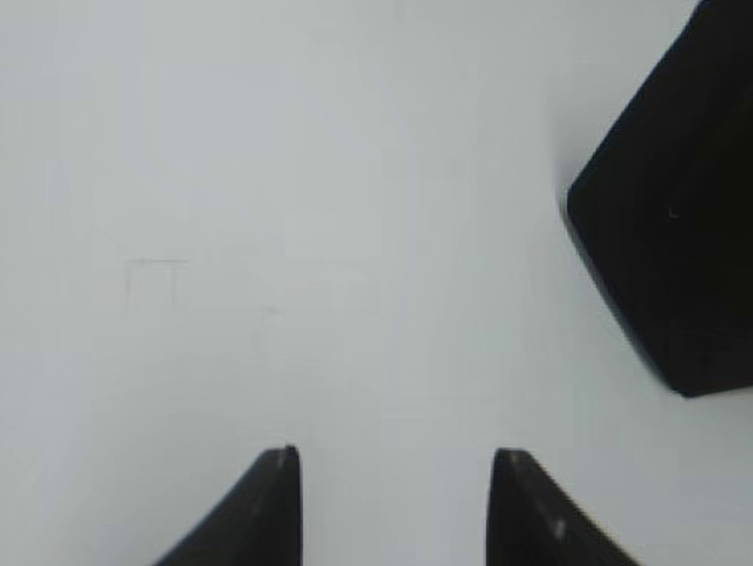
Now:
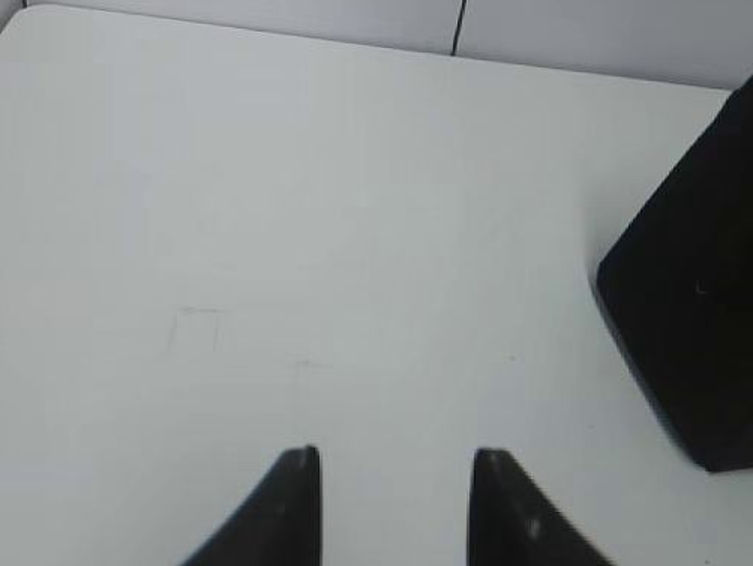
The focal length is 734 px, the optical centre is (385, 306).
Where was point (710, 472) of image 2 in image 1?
[686, 397]
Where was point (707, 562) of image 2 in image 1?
[686, 489]
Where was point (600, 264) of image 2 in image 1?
[570, 191]
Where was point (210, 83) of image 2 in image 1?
[146, 16]
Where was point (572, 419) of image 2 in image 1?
[546, 355]
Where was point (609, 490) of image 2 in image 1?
[587, 424]
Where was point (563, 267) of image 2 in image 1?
[531, 196]
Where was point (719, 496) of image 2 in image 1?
[696, 421]
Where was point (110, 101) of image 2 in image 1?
[38, 44]
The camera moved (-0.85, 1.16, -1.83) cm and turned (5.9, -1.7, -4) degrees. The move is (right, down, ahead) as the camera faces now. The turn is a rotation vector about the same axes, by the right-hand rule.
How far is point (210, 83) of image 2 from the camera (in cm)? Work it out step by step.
In image 1: (146, 16)
Lens distortion: small
Corrected for the turn = (146, 16) rotated by (-5.9, 1.7, 4) degrees = (195, 88)
Parallax in x = 195 - 210 = -15 px
Pixels from centre = 195 - 385 = -190 px
Depth = (focal length * move right - pixels from centre * move ahead) / parallax = (734 * (-0.85) - (-190) * (-1.83)) / (-15) = (-623.9 - 347.7) / (-15) = -971.6 / (-15) = 64.8 cm
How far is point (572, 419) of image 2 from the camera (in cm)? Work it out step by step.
In image 1: (546, 355)
Lens distortion: small
Corrected for the turn = (546, 355) rotated by (-5.9, 1.7, 4) degrees = (565, 444)
Parallax in y = 444 - 419 = 25 px
Pixels from centre = 444 - 306 = 138 px
Depth = (focal length * move down - pixels from centre * move ahead) / parallax = (734 * 1.16 - 138 * (-1.83)) / 25 = (851.44 - (-252.54)) / 25 = 1103.98 / 25 = 44.2 cm
